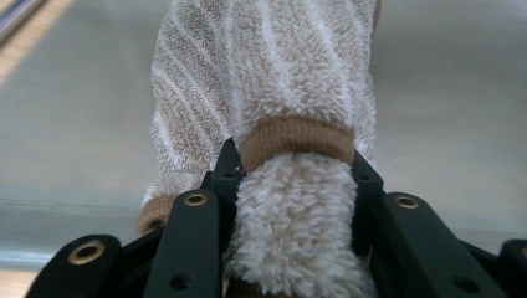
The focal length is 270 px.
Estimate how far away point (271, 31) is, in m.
0.090
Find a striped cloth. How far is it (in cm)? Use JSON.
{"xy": [274, 75], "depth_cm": 8.4}
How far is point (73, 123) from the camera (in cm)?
13.7
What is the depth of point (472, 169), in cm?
12.3
